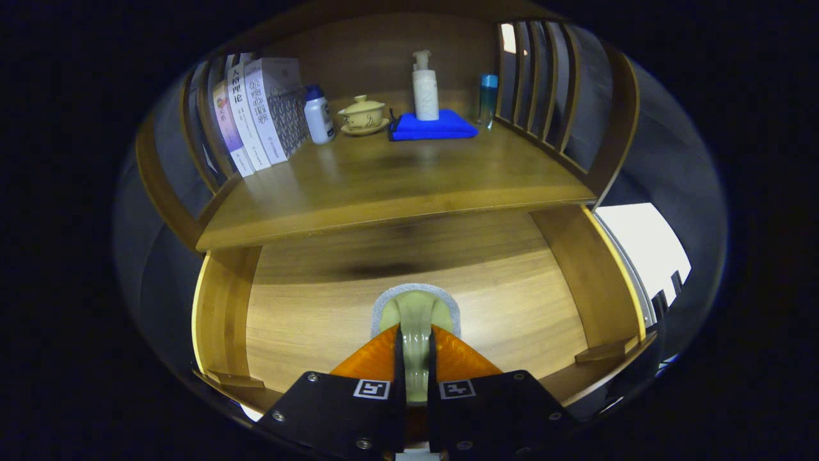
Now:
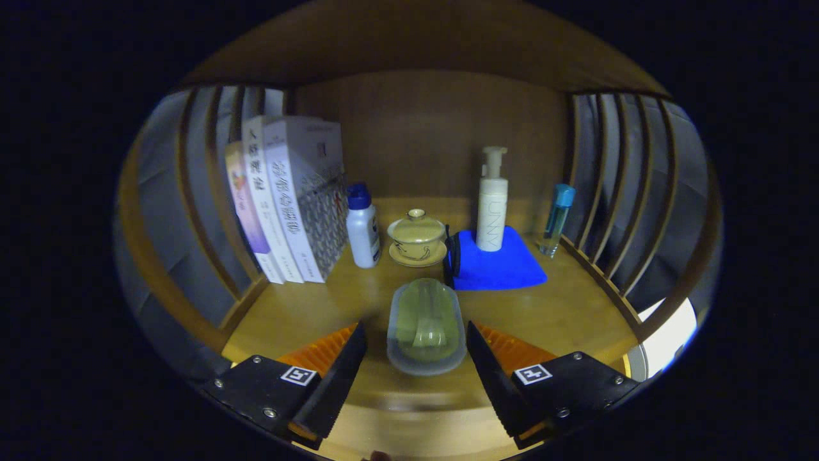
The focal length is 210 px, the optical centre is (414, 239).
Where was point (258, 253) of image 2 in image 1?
[233, 151]
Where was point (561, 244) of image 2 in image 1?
[497, 121]
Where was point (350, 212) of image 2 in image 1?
[307, 103]
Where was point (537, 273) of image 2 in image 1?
[467, 127]
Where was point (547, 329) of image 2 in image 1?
[481, 161]
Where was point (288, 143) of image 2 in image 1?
[262, 69]
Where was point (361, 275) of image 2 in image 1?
[319, 150]
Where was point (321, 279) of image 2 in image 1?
[285, 157]
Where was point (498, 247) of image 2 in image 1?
[435, 118]
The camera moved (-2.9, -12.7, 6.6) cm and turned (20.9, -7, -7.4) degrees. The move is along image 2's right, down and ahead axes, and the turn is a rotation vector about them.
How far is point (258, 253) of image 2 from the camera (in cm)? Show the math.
In image 1: (233, 151)
Lens distortion: too large to triangulate
Depth: about 23.4 cm
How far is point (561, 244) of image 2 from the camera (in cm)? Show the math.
In image 1: (497, 121)
Lens distortion: too large to triangulate
Depth: about 34.4 cm
